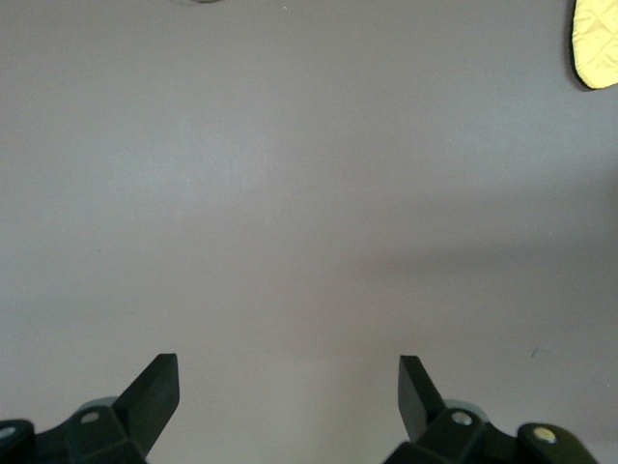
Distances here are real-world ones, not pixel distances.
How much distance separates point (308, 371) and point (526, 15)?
651 millimetres

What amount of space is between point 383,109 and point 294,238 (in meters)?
0.244

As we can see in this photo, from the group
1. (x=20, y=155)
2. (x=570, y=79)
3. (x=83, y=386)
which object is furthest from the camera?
(x=83, y=386)

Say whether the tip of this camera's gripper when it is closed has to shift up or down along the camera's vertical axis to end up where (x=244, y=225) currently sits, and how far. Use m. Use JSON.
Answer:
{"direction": "up", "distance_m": 0.079}

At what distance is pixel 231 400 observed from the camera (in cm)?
65.4

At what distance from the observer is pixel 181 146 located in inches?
23.32

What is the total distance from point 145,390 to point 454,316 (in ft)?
1.900

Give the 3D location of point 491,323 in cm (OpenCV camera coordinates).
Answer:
(29.7, 14.5, 61.8)

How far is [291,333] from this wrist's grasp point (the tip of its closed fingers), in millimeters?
479

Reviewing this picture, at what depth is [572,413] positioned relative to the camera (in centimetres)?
63.6

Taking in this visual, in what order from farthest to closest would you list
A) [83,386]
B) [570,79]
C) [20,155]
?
[83,386]
[20,155]
[570,79]

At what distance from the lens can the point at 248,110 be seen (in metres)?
0.581

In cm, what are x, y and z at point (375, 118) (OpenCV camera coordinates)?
(9.7, -18.1, 57.5)

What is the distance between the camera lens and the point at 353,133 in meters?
0.579

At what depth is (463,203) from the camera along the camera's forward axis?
59.0 centimetres

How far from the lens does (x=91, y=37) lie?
22.58 inches

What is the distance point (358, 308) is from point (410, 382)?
497 mm

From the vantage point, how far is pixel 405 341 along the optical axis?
0.627 meters

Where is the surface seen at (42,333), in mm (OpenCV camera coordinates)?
(-470, 169, 648)

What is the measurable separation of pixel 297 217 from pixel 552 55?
0.454 meters

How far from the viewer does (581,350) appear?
0.619 m

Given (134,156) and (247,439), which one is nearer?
(134,156)

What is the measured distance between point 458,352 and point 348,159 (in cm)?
37.1

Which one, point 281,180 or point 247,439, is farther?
point 247,439

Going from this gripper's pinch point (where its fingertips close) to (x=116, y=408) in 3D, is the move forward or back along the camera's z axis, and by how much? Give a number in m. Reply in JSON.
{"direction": "back", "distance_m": 0.048}

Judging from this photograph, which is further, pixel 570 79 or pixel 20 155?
pixel 20 155

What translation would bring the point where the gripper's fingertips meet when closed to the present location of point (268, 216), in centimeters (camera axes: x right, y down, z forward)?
(-5.9, -9.5, 43.9)
